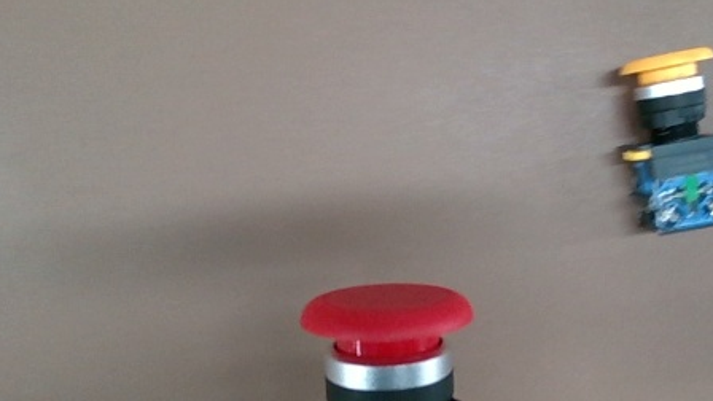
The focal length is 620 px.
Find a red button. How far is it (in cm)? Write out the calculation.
Pixel: (385, 323)
Edge pixels: (301, 323), (467, 323)
Apparent size = 467 − 301 = 166 px
Physical size ≈ 3.6 cm
Distance from the camera = focal length × physical size / apparent size = 620 × 3.6 / 166 = 13.4 cm
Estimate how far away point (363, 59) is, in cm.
28.4
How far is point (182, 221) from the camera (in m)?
0.293
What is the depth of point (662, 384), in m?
0.308
